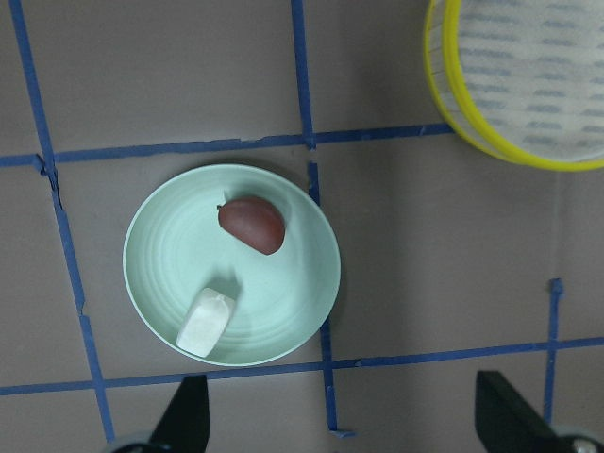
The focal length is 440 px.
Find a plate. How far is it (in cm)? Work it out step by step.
Pixel: (179, 252)
Endpoints: (123, 265), (340, 265)
Size in pixels = 340 - 123 = 217 px
Actual size: about 20.1 cm
Depth = focal length * actual size / size in pixels = 440 * 20.1 / 217 = 40.8 cm
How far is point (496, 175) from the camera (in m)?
0.422
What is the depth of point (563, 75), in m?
0.376
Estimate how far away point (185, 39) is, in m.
0.382
